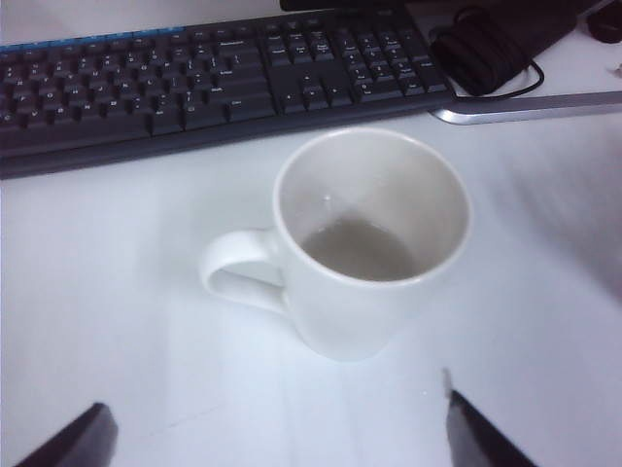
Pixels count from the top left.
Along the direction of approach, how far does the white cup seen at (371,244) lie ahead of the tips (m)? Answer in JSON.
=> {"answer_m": 0.169}
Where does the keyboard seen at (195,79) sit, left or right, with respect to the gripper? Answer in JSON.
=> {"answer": "left"}
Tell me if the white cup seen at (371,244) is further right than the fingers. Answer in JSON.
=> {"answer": true}
